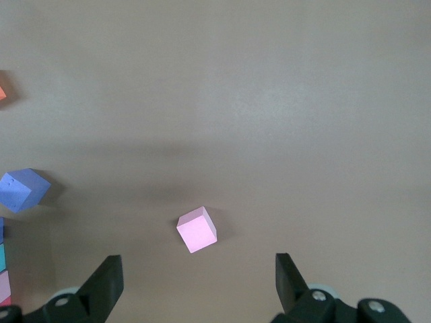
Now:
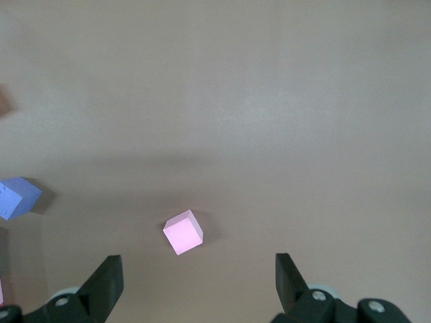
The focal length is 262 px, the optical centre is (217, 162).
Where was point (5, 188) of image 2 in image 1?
[13, 180]
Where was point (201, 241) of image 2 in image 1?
[215, 240]
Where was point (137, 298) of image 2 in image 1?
[147, 294]
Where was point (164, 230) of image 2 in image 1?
[178, 227]
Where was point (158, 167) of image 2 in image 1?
[172, 162]
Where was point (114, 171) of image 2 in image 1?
[126, 164]
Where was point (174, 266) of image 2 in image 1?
[185, 263]
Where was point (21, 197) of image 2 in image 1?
[29, 190]
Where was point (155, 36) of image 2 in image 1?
[172, 23]
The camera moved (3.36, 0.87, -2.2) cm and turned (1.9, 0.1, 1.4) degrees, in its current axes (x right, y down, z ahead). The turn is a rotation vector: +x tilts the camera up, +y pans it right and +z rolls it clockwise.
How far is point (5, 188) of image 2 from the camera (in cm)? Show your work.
In image 1: (13, 180)
Lens distortion: small
With the camera's turn undone = (13, 180) rotated by (-1.9, -0.1, -1.4) degrees = (12, 194)
Disparity in x = 12 - 5 = 7 px, too small to triangulate
Depth ≈ 51.9 cm
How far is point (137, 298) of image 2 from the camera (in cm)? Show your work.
In image 1: (147, 294)
Lens distortion: small
With the camera's turn undone = (147, 294) rotated by (-1.9, -0.1, -1.4) degrees = (149, 307)
Disparity in x = 149 - 137 = 12 px
Pixels from centre = 149 - 217 = -68 px
Depth = (focal length · move right - pixels from centre · move ahead) / disparity = (262 · 3.36 - (-68) · (-2.2)) / 12 = (880.32 - 149.6) / 12 = 730.72 / 12 = 60.9 cm
